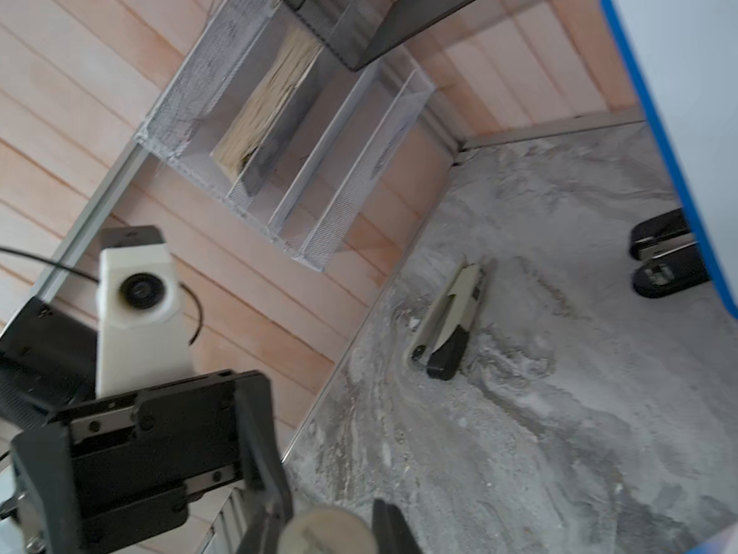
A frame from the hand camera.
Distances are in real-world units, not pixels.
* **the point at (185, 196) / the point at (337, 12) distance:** 32 cm.
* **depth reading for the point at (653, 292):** 40 cm.
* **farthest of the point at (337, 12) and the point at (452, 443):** The point at (337, 12).
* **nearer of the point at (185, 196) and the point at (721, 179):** The point at (721, 179).
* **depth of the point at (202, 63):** 50 cm.
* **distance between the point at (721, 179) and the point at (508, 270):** 31 cm.
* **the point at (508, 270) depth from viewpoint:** 55 cm.
